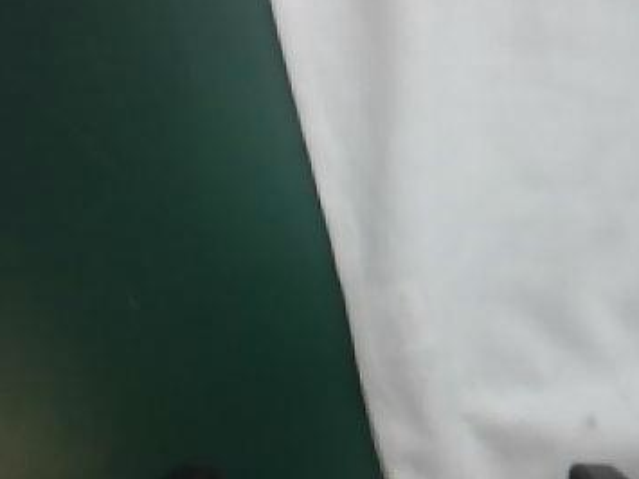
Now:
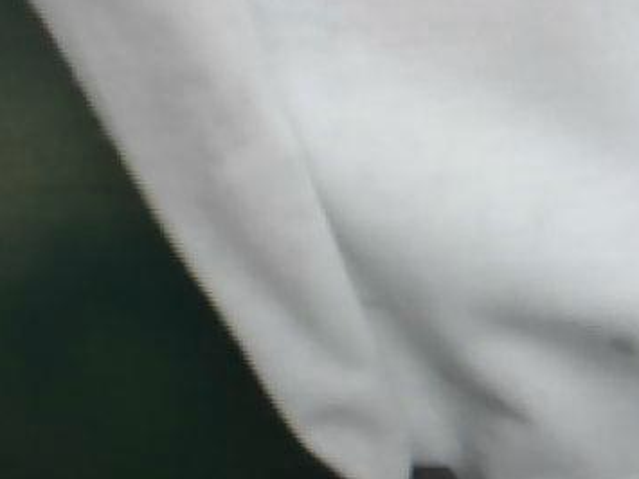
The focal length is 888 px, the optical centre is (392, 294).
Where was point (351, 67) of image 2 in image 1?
[511, 312]
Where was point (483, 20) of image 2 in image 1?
[560, 297]
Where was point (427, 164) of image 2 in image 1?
[540, 350]
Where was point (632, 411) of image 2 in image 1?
[626, 464]
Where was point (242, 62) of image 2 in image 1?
[472, 307]
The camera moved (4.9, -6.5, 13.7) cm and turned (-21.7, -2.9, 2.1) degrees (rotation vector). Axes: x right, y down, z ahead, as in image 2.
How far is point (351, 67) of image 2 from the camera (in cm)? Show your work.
Match in image 1: (511, 312)
Lens distortion: small
Corrected for the turn = (511, 312) rotated by (21.7, 2.9, -2.1) degrees = (562, -46)
Shift in x = 562 - 351 = 211 px
Pixels from centre = 562 - 392 = 170 px
Depth = (focal length * move right - pixels from centre * move ahead) / shift = (888 * 4.9 - 170 * 13.7) / 211 = (4351.2 - 2329) / 211 = 2022.2 / 211 = 9.6 cm
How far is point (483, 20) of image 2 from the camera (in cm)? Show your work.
Match in image 1: (560, 297)
Lens distortion: small
Corrected for the turn = (560, 297) rotated by (21.7, 2.9, -2.1) degrees = (616, -66)
Shift in x = 616 - 483 = 133 px
Pixels from centre = 616 - 392 = 224 px
Depth = (focal length * move right - pixels from centre * move ahead) / shift = (888 * 4.9 - 224 * 13.7) / 133 = (4351.2 - 3068.8) / 133 = 1282.4 / 133 = 9.6 cm
